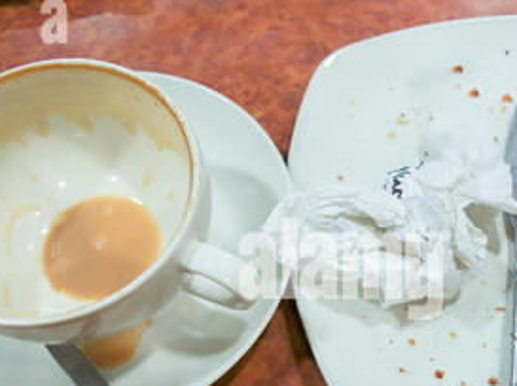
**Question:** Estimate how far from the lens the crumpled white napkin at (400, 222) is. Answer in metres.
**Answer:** The depth is 0.403 metres.

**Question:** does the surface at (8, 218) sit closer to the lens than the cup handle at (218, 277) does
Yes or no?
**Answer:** No.

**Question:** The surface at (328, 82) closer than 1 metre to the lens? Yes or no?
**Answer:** Yes.

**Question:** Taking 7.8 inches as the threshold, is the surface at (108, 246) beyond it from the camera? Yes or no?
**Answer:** Yes.

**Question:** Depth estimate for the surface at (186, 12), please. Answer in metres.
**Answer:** Estimated at 0.508 metres.

